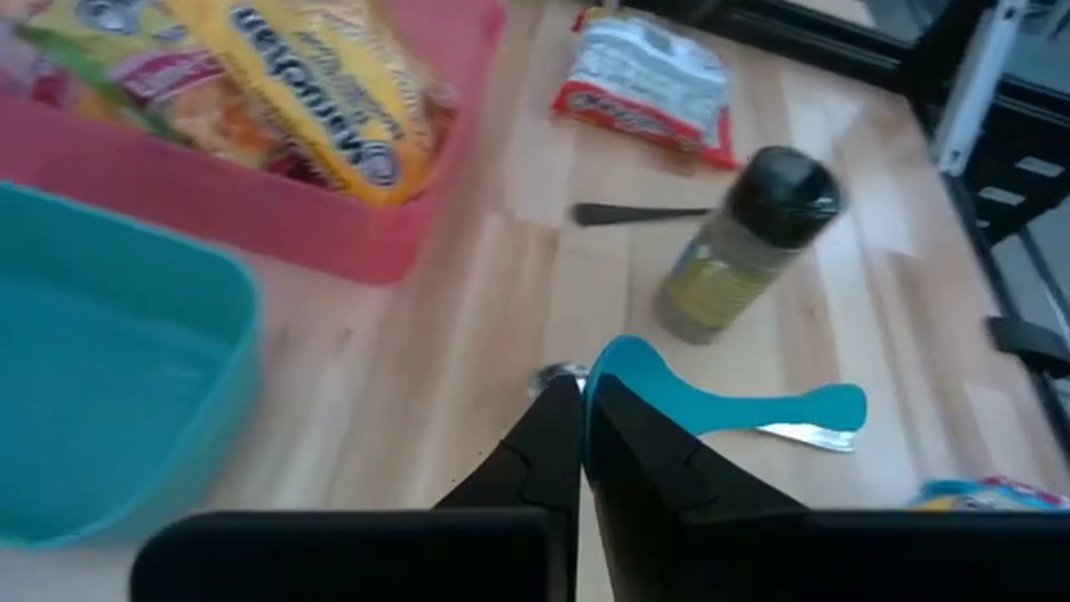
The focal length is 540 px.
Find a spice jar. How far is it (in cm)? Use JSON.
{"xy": [786, 199], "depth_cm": 22.0}
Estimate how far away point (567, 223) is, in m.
0.328
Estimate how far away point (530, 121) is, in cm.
37.4
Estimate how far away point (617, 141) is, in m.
0.382
